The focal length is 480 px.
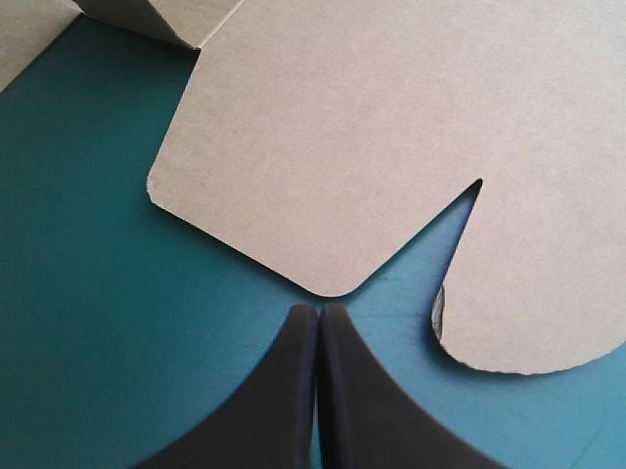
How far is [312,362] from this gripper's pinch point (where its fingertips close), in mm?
31

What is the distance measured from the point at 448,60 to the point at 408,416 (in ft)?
0.844

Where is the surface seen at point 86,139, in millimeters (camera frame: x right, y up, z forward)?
(-126, 41, 273)

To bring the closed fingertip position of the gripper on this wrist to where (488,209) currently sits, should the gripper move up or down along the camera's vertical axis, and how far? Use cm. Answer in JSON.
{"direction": "up", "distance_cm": 3.3}

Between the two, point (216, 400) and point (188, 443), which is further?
point (216, 400)

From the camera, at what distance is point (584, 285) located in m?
0.230

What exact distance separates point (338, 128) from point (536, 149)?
0.108 meters

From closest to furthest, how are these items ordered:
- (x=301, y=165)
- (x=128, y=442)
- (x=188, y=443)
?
(x=188, y=443), (x=128, y=442), (x=301, y=165)

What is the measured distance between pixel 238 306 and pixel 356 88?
0.465 ft

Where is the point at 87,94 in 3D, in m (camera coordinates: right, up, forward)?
(-0.132, 0.069, 0.286)

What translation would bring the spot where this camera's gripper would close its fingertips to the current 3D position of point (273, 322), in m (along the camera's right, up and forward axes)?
(-0.020, -0.021, 0.107)

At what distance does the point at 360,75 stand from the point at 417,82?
0.033 meters

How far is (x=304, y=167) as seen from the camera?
0.857 ft

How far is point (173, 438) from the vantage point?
0.685 ft

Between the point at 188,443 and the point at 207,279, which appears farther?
the point at 207,279

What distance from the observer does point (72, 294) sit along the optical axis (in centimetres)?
23.5

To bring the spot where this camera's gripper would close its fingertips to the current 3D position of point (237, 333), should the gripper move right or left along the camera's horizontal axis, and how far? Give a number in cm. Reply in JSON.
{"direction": "left", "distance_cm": 3.6}

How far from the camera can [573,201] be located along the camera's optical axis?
25.1cm

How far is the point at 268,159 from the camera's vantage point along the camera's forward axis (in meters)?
0.264

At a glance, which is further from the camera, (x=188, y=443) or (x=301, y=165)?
(x=301, y=165)

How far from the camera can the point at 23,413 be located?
212 millimetres

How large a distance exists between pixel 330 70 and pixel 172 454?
0.256m

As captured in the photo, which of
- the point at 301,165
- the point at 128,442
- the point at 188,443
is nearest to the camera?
the point at 188,443

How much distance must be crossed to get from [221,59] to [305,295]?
155mm

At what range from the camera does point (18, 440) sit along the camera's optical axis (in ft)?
0.681

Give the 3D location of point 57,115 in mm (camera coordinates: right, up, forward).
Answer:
(-146, 55, 280)

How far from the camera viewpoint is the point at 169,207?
252 millimetres
